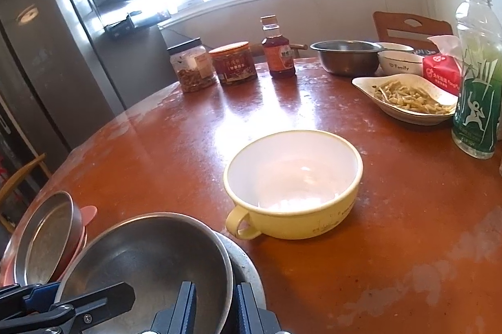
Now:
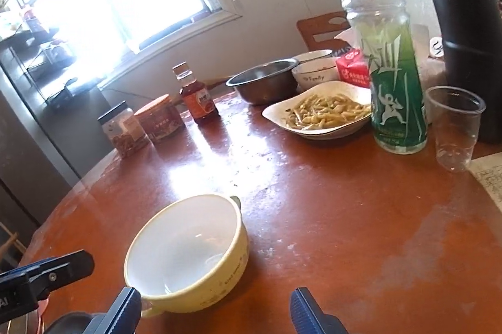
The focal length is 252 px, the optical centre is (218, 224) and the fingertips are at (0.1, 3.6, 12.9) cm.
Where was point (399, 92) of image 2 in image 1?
[485, 103]
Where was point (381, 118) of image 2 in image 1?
[464, 119]
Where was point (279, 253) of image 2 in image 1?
[375, 204]
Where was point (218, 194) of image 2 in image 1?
[330, 134]
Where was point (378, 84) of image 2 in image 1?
[470, 90]
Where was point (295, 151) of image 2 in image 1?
[381, 124]
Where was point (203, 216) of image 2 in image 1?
[314, 152]
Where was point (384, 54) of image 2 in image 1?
[482, 69]
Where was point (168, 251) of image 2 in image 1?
[269, 173]
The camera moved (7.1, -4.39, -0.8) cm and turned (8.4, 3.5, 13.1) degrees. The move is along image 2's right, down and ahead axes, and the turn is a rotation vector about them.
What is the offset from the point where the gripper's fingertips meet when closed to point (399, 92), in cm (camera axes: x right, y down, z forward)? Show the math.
Same point in image 1: (485, 103)
Lens distortion: too large to triangulate
Estimated depth ≈ 17.0 cm
Right of the camera ≈ 17.4 cm
Down from the camera ≈ -12.7 cm
From the fingertips = (right, down, depth) - fingertips = (17.4, -12.7, 17.0) - (0.1, 3.6, 12.9) = (17.3, -16.3, 4.1) cm
Would the fingertips close on that exact spot? no
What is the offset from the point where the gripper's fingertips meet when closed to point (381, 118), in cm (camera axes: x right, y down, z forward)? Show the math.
Same point in image 1: (464, 119)
Lens distortion: too large to triangulate
Estimated depth ≈ 20.7 cm
Right of the camera ≈ 17.2 cm
Down from the camera ≈ -11.2 cm
From the fingertips = (right, down, depth) - fingertips = (17.2, -11.2, 20.7) - (0.1, 3.6, 12.9) = (17.1, -14.8, 7.8) cm
Would the fingertips close on that exact spot? no
